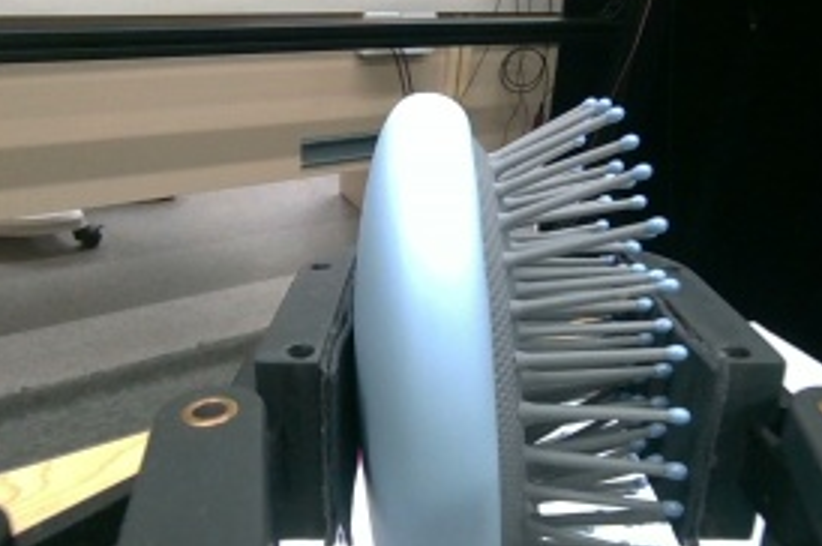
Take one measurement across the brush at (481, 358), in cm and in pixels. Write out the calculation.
True size ≈ 4.1 cm
Opposite edges: (358, 358), (682, 358)
Size in the image = 682 − 358 = 324 px
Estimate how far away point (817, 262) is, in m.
1.228
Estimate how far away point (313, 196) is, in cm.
212.2
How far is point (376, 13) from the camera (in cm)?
131.0
